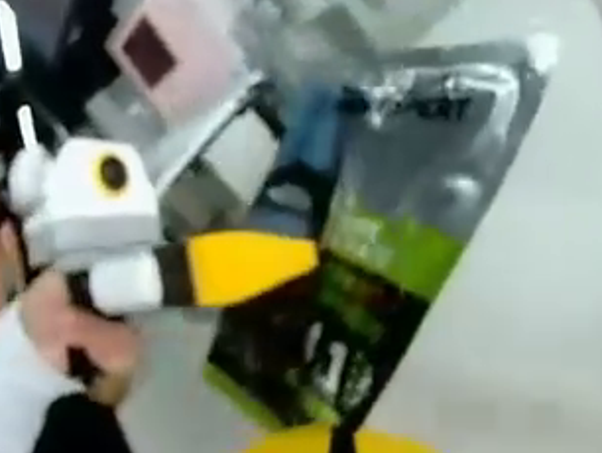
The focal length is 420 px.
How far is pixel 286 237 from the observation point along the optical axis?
16.3cm

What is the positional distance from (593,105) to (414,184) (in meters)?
0.255

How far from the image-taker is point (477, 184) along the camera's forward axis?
125 mm

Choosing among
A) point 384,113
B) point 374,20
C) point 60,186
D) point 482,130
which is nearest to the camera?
point 482,130

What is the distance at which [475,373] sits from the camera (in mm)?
195

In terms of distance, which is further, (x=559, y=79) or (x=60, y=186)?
(x=559, y=79)

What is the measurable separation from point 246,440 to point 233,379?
0.136 meters

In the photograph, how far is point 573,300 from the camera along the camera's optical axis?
182mm

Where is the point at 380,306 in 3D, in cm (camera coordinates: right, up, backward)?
(2.6, -2.6, -13.4)

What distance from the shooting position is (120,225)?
0.219 meters

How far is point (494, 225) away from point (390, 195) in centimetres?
15.5

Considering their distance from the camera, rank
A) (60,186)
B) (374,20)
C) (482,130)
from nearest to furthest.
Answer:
(482,130)
(60,186)
(374,20)

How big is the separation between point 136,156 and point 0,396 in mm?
185

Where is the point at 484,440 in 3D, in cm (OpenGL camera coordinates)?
(8.4, -10.0, -16.4)

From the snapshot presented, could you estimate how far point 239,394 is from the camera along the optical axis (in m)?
0.158

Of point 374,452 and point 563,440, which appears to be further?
point 563,440

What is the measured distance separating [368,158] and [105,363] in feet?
0.629

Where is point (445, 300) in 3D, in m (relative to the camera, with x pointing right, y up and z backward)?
(0.089, -0.046, -0.246)

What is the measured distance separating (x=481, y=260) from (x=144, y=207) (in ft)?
0.687

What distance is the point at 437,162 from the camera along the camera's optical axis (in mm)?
136

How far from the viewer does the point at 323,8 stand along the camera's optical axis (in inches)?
117.85

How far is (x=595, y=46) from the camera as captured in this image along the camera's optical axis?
0.327 meters

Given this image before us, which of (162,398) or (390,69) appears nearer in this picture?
(390,69)
